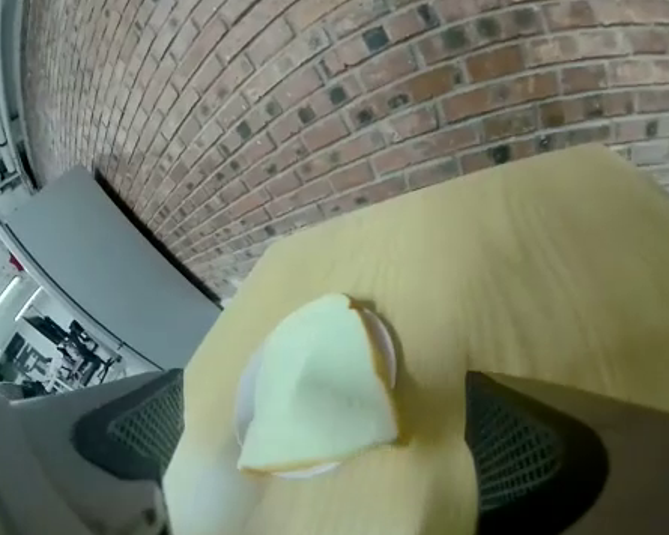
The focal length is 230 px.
Input: Estimate the distance from the camera to the bread slice at (316, 385). (Unit: meters) Return JSON.
Output: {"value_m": 0.174}
Input: Is the gap between the camera and pixel (124, 265) smaller than 2 m? Return JSON.
Output: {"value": true}
Input: How far off is pixel (214, 209) from whoever took this picture, in meters? Return JSON.
Output: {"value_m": 0.801}
Input: Please report the distance between the lens and the small white plate at (388, 343). (Unit: meters) Return JSON.
Output: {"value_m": 0.166}
Input: I need to know which is nearer the camera, pixel (369, 331) or pixel (358, 63). Return JSON.
Output: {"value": "pixel (369, 331)"}
Input: depth from camera for pixel (450, 296)
(Unit: meters) Return JSON.
Output: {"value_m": 0.181}
